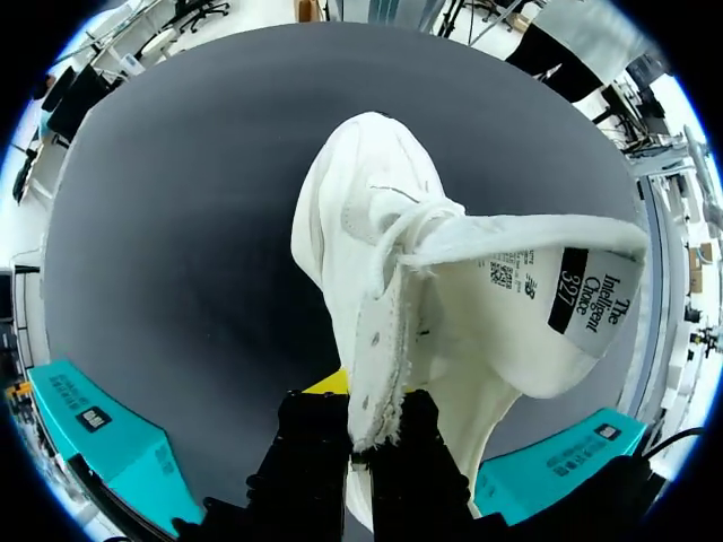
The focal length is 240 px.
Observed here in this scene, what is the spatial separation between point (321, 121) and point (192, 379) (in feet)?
1.023

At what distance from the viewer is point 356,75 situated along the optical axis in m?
0.219

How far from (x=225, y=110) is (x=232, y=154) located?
0.265ft

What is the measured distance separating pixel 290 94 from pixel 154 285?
27.2 centimetres

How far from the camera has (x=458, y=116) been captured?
0.735 ft

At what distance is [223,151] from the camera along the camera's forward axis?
206mm

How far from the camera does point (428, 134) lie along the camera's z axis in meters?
0.220

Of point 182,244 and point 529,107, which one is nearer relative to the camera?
point 182,244

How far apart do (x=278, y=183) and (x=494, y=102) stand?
313 mm

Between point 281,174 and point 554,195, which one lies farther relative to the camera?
point 554,195

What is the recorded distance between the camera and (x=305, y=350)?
0.204 metres

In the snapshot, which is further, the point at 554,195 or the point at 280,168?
the point at 554,195

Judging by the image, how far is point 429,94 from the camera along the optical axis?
8.79 inches

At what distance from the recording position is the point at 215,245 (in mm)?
202

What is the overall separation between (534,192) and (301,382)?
343 millimetres

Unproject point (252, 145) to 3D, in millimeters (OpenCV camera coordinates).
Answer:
(-114, -141, 208)

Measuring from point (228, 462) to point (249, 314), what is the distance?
0.659 feet

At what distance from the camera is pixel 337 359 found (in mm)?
205

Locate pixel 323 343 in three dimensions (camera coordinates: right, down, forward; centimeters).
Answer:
(-3.2, 5.9, 20.5)

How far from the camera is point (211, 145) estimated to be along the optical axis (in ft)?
0.674

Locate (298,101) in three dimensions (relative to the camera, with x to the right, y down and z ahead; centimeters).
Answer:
(-7.0, -20.2, 21.3)
